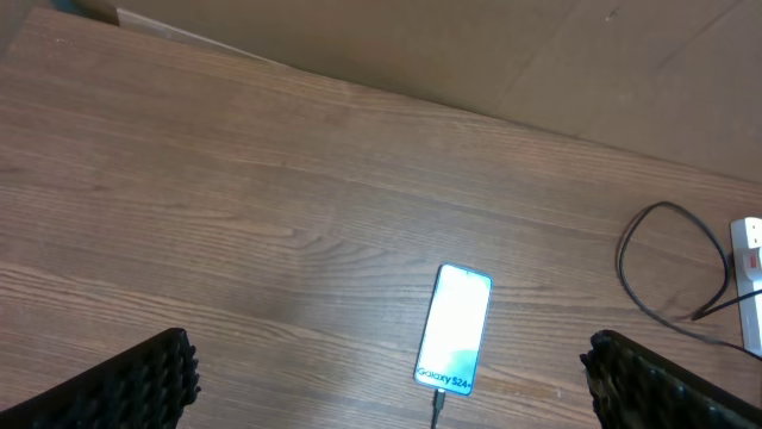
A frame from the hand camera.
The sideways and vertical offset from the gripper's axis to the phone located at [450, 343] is 8.9 centimeters to the right and 29.9 centimeters down.
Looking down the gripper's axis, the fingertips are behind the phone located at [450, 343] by 30.8 centimeters.
